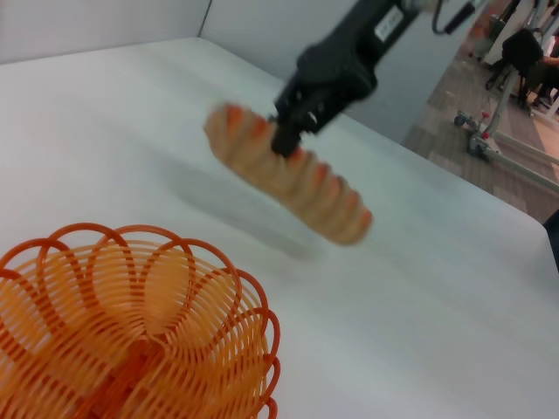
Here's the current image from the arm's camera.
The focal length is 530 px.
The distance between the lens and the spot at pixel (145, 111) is 51.4 cm.
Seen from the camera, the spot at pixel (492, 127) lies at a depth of 380.5 cm.
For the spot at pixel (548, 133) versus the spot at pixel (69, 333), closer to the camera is the spot at pixel (69, 333).
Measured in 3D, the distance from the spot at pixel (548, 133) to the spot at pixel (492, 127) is 142.8 cm.
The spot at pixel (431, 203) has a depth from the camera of 62.2 cm.
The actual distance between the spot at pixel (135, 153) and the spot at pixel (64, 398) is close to 25.1 cm.
